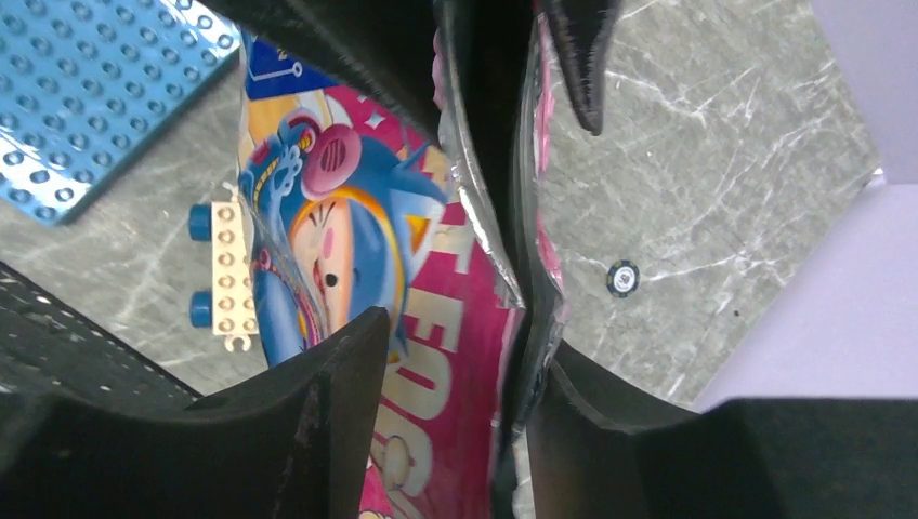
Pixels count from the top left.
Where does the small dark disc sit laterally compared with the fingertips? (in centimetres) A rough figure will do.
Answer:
Probably 16 cm right.
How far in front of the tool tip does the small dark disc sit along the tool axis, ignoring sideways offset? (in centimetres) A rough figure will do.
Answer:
Approximately 22 cm.
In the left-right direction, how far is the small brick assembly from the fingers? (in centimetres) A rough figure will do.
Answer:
Estimate: 17 cm left.
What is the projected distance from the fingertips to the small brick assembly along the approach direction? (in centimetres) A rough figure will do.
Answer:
Around 12 cm to go.
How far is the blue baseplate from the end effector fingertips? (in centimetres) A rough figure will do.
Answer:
30 cm in a straight line.
